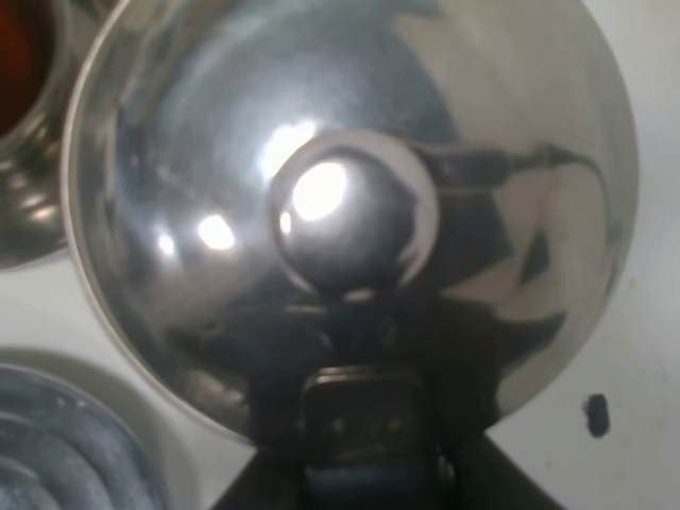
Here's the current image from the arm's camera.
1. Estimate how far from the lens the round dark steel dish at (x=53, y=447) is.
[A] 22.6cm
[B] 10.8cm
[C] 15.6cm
[C] 15.6cm
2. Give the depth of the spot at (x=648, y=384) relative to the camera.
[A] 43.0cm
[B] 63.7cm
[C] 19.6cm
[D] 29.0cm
[C] 19.6cm
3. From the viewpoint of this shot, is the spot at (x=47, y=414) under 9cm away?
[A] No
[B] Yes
[A] No
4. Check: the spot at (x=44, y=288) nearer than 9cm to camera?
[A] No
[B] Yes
[A] No
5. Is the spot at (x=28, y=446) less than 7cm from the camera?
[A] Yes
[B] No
[B] No
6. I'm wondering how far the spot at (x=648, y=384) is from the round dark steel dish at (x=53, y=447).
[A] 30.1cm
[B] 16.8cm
[B] 16.8cm
